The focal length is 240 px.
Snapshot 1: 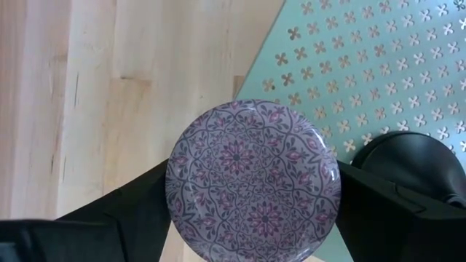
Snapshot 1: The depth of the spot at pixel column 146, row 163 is 25.5 cm.
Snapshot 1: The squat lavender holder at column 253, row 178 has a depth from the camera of 8.4 cm.
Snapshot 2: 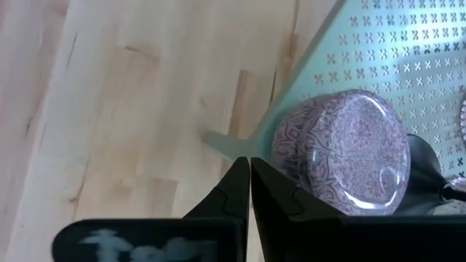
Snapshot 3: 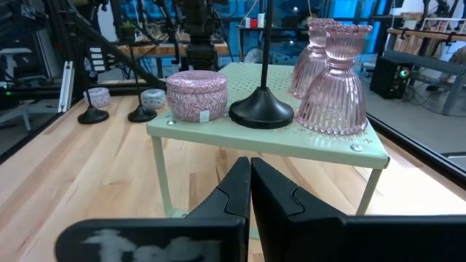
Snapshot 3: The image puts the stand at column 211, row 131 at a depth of 22.0 cm.
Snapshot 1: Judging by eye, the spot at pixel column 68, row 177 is 24.8 cm from the camera.
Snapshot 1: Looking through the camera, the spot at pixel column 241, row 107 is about 8.5 cm away.
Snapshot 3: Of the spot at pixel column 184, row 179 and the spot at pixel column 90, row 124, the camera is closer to the spot at pixel column 184, row 179.
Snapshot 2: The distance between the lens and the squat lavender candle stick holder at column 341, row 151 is 9.7 cm.
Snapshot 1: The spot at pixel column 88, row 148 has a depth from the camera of 25.0 cm.
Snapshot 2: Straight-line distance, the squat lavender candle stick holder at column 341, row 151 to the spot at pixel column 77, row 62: 24.0 cm.
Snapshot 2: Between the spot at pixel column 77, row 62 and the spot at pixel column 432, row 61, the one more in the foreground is the spot at pixel column 432, row 61.
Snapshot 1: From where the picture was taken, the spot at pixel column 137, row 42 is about 25.5 cm away.
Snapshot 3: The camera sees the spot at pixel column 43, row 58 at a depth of 246.8 cm.
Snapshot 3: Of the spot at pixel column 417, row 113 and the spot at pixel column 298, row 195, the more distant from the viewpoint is the spot at pixel column 417, row 113.
